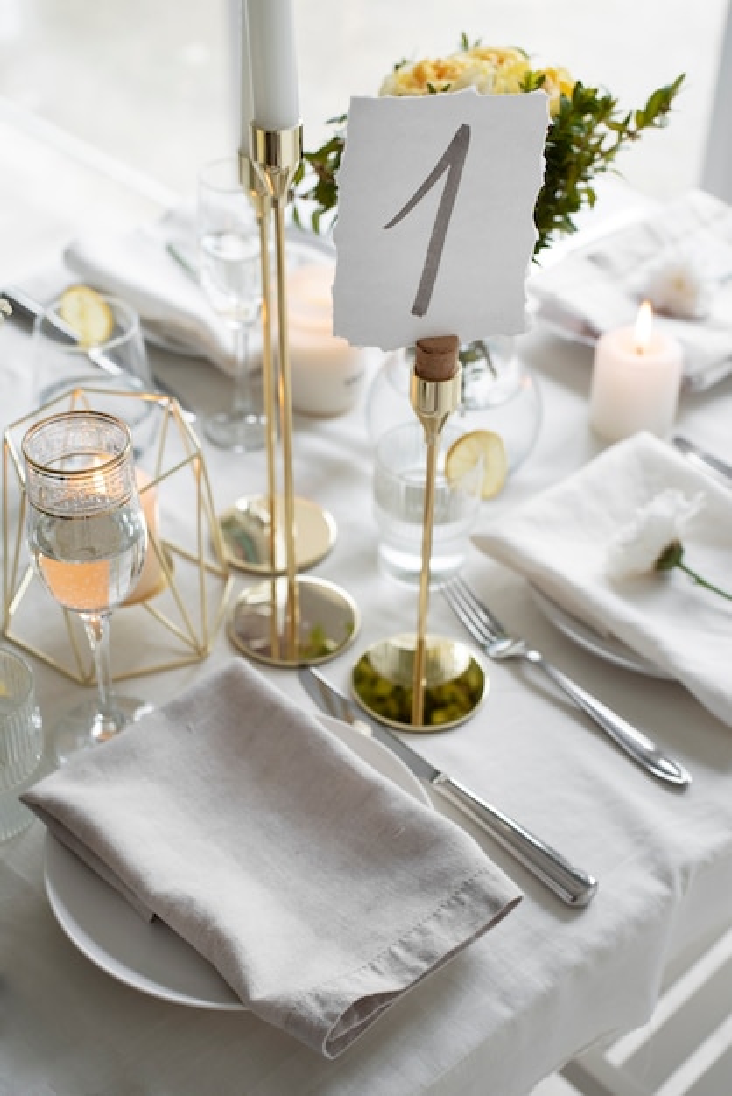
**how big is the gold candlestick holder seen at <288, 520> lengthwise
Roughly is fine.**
I'd put the gold candlestick holder seen at <288, 520> at 32 centimetres.

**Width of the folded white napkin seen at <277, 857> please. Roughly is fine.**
13 centimetres, roughly.

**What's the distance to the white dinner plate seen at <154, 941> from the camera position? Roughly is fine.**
Looks like 106 centimetres.

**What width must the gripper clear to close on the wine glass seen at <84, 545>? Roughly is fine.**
roughly 6 centimetres

